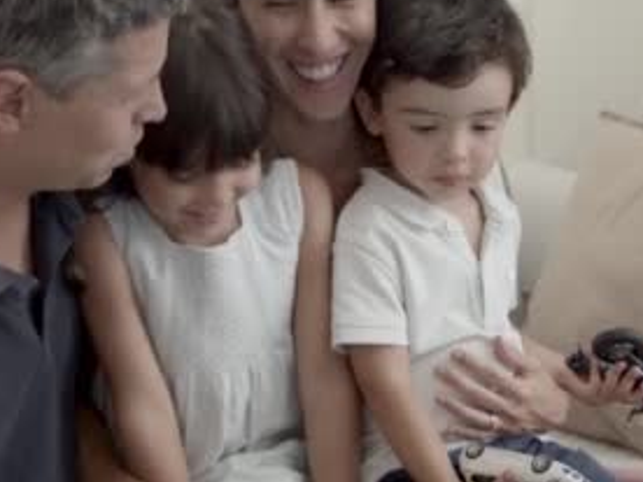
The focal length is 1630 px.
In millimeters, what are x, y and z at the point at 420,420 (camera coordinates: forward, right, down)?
(1589, 97, 175)

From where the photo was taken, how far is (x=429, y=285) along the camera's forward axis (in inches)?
66.1

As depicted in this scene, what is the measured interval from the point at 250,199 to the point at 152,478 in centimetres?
29

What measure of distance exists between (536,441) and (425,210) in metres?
0.27

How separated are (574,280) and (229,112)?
2.38 ft

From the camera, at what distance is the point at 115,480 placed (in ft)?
5.02

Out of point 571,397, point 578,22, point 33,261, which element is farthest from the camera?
point 578,22

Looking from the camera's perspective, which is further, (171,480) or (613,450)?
(613,450)

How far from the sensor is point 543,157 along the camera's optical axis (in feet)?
10.1

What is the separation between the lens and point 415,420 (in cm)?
158

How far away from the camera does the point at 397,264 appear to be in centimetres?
165

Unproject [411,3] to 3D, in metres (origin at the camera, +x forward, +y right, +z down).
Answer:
(1.69, 0.09, -0.25)

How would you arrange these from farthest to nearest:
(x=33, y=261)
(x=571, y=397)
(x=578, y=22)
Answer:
1. (x=578, y=22)
2. (x=571, y=397)
3. (x=33, y=261)

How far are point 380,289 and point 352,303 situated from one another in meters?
0.03

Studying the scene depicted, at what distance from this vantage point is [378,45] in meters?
1.70

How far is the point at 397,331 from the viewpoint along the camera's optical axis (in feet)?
5.28

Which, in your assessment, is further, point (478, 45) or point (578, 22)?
point (578, 22)

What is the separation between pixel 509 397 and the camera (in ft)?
5.45

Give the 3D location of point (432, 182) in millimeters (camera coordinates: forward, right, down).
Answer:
(1685, 114, -60)

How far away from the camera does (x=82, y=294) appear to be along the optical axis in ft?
5.03

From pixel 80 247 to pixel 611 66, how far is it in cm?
158

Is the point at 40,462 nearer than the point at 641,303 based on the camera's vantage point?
Yes

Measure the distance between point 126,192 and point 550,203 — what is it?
92 cm
